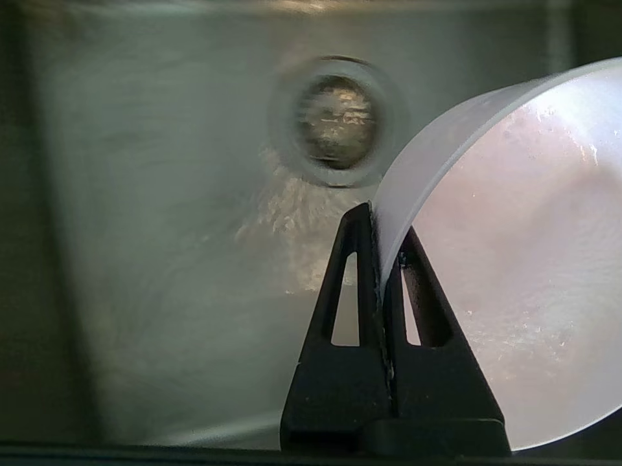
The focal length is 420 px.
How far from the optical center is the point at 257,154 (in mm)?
376

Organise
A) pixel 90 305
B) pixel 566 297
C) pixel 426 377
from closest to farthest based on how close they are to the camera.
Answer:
pixel 426 377 → pixel 566 297 → pixel 90 305

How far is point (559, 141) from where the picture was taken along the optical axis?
147 millimetres

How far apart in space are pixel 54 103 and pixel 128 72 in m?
0.061

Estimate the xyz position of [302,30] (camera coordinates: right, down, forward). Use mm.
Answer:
(-7, -179, 374)

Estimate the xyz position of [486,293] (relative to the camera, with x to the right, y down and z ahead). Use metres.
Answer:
(0.073, 0.025, 0.170)

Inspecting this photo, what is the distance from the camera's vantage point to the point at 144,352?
36.7 cm

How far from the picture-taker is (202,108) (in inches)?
14.40

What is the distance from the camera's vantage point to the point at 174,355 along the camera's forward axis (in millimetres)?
371

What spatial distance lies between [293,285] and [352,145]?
14.0cm

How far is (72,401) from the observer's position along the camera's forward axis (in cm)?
31.5

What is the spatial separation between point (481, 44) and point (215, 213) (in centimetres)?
30.1

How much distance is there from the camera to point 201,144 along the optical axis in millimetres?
367

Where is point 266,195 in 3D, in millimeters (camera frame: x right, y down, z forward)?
(-39, -33, 379)

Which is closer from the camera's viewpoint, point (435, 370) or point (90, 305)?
point (435, 370)

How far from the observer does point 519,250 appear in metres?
0.166

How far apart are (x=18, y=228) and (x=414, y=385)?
0.293 m

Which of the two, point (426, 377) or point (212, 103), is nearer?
point (426, 377)

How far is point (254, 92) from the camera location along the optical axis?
373 millimetres

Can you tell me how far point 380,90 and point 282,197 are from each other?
0.445ft

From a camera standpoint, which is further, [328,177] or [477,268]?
[328,177]

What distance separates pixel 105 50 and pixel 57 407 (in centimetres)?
27.3

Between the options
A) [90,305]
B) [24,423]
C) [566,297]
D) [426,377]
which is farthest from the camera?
[90,305]
